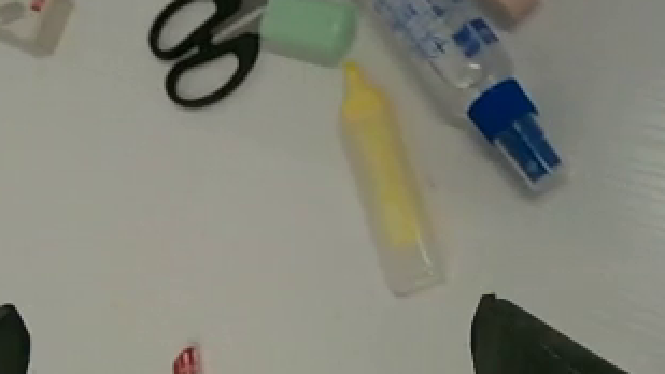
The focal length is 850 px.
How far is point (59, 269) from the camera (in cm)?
42.3
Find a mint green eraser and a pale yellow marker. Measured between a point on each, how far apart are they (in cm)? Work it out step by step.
Mint green eraser: at (304, 26), depth ≈ 36.8 cm
Pale yellow marker: at (371, 134), depth ≈ 35.1 cm
Gap in the image plane ≈ 5.5 cm
Depth gap = 36.8 - 35.1 = 1.7 cm
Distance = √(gap in the image plane² + depth gap²) = √(5.5² + 1.7²) = 5.8 cm
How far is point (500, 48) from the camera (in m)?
0.332
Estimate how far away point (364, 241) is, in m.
0.357
